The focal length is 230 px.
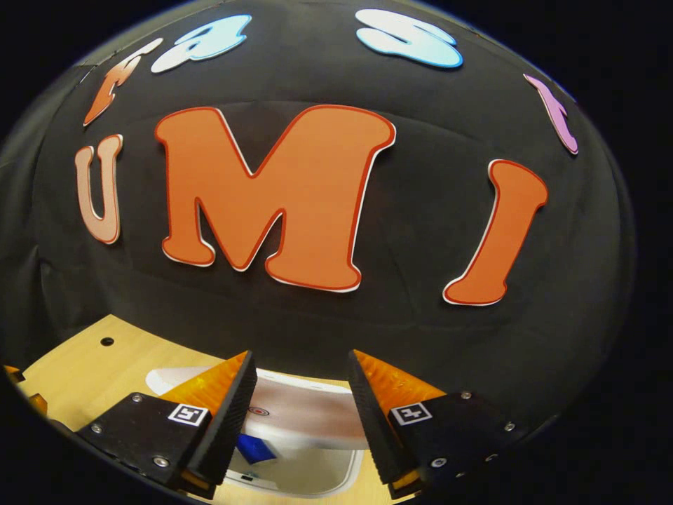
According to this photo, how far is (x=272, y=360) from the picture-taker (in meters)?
0.446

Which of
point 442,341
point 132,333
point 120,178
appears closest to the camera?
point 120,178

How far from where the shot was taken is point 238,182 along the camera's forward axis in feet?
0.859

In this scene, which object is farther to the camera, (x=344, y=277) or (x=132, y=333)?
(x=132, y=333)

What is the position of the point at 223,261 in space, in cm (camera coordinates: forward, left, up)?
(32.4, 17.9, -1.5)

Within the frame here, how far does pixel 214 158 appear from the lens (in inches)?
9.69

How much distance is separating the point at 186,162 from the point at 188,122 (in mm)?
72

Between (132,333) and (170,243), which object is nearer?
(170,243)

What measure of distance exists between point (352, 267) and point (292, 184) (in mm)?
151

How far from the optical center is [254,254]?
12.24 inches

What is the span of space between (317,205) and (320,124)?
0.119m

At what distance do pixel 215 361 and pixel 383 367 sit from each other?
590mm

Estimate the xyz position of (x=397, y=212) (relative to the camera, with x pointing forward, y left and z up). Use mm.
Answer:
(287, -83, 60)

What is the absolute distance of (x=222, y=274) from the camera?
33.8cm

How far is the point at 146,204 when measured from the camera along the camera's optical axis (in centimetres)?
27.9

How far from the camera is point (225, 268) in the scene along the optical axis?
1.085 feet

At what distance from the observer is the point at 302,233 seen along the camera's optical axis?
29.3 cm

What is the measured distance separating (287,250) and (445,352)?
44.1cm

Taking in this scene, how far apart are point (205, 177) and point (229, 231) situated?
9.7 cm

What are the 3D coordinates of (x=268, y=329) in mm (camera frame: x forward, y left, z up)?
(394, 126, -168)

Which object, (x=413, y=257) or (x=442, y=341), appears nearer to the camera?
(x=413, y=257)

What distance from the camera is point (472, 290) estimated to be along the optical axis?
0.346 meters

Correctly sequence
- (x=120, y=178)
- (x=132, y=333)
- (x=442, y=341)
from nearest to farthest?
(x=120, y=178), (x=442, y=341), (x=132, y=333)
